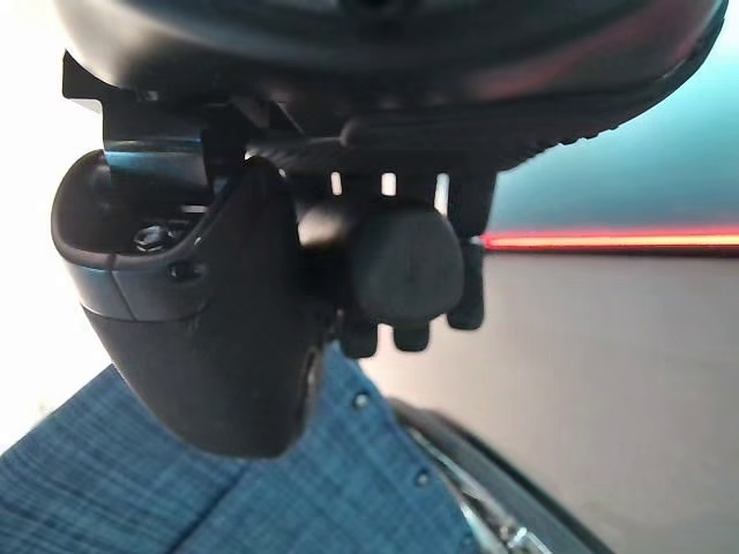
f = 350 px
Q: does pixel (83, 461) exceed 80mm in distance from the camera
Format: JSON
A: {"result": true}
Q: What distance separates pixel (269, 343) from pixel (447, 242)? (Unit: mm) Format: JSON
A: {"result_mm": 52}
Q: What's the as-the-crow-flies distance from pixel (102, 379) to pixel (299, 372)? (Unit: mm) Format: JSON
A: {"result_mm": 147}
Q: Depth of pixel (299, 372) from the viewer? (Unit: mm) Format: JSON
A: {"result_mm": 90}
Q: Need depth of pixel (330, 316) from the camera. (Unit: mm) Format: JSON
A: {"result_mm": 104}
Q: which of pixel (447, 242) and pixel (102, 379) does the camera see from farther away
Format: JSON
A: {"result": "pixel (102, 379)"}
Q: how far away is pixel (269, 343) from the camera in this shot
(Unit: mm) Format: JSON
A: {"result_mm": 78}
